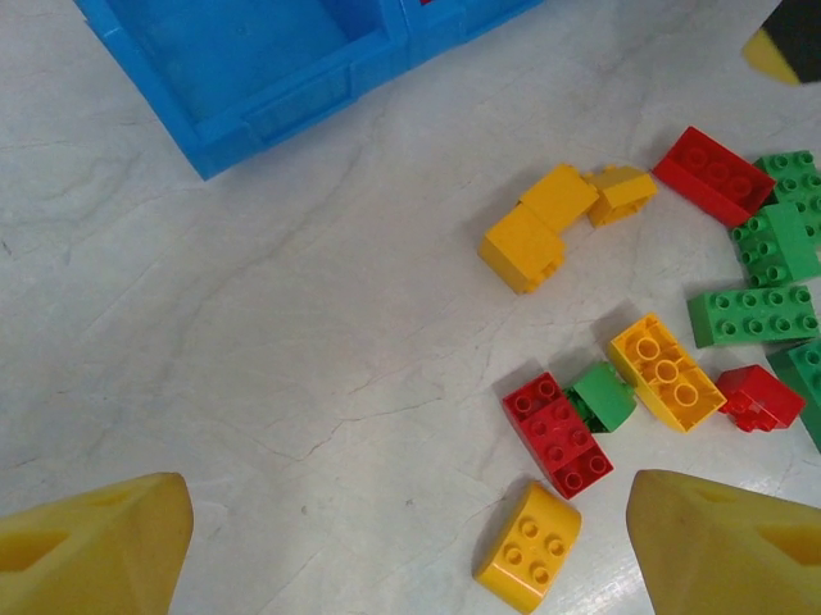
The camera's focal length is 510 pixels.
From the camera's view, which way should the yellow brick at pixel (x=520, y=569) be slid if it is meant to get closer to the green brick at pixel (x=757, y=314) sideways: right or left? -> right
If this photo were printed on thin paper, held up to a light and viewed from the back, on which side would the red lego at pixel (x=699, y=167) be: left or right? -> left
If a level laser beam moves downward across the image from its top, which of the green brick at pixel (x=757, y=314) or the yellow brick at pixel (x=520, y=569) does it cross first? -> the green brick
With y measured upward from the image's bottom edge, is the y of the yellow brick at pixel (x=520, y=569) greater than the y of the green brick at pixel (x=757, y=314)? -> no
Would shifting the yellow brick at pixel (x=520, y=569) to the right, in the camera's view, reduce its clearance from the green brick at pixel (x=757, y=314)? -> yes
